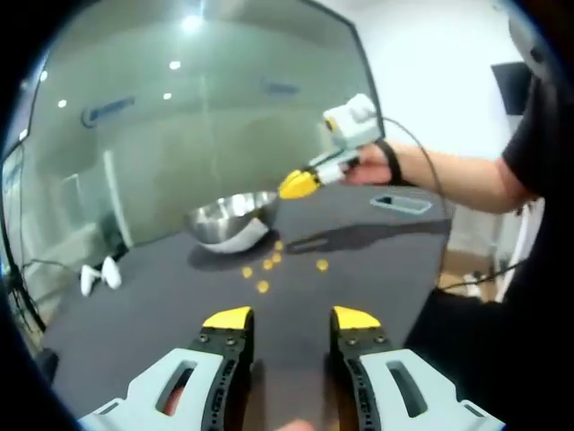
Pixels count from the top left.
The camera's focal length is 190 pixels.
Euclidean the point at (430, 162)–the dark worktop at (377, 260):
19 cm.
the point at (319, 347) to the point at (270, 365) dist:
5 cm.
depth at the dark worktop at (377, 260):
26 cm.
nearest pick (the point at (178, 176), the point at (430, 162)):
The point at (430, 162).
